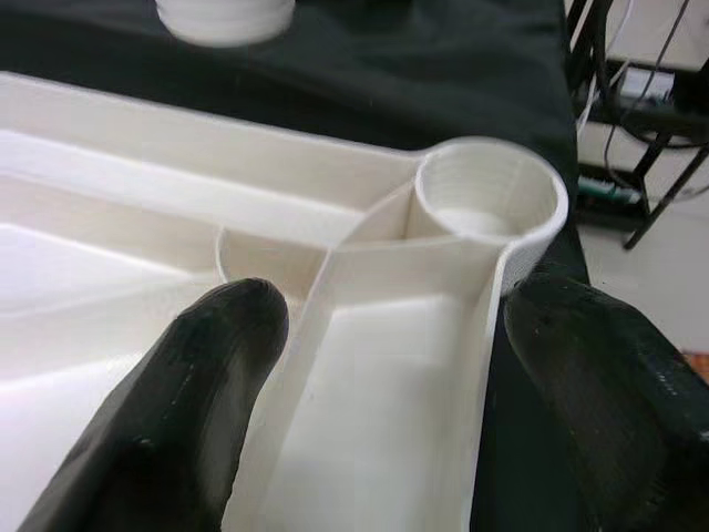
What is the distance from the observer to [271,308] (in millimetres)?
92

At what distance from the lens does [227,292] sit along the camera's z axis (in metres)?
0.086

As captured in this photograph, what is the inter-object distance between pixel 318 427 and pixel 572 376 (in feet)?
0.341

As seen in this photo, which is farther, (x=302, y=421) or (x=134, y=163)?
(x=134, y=163)

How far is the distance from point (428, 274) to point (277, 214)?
83 millimetres

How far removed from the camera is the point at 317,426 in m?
0.159

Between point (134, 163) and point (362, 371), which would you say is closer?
point (362, 371)

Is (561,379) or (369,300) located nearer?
(561,379)

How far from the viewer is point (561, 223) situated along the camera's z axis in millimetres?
176

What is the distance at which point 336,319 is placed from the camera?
187mm

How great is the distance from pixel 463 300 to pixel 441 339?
20 millimetres

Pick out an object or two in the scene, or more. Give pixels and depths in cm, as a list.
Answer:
- empty round socket (487, 201): 21.1 cm

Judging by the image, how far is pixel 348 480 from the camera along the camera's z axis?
14.8 cm

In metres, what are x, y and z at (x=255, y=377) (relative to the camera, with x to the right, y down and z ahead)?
(-0.019, 0.020, 0.082)

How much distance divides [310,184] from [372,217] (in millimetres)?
43

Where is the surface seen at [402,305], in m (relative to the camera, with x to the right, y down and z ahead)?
(0.018, 0.016, 0.190)

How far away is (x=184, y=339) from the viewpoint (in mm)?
68

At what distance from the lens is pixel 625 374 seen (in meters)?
0.065
